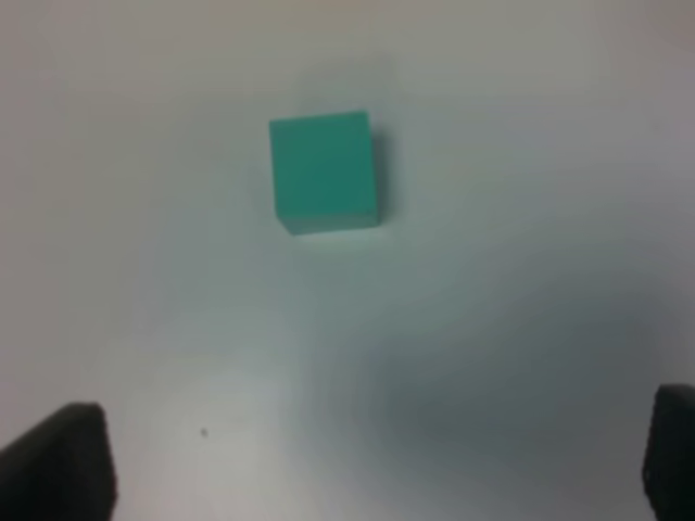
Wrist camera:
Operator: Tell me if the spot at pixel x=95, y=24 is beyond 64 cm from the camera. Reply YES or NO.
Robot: NO
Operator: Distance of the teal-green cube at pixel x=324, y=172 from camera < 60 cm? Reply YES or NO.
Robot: YES
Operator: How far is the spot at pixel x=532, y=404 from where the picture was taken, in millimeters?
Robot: About 282 mm
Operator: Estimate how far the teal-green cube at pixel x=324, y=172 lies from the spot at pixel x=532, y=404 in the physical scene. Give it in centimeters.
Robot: About 13.2 cm
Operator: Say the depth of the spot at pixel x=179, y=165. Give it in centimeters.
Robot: About 30.6 cm
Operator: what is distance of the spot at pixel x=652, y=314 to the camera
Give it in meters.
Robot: About 0.287 m
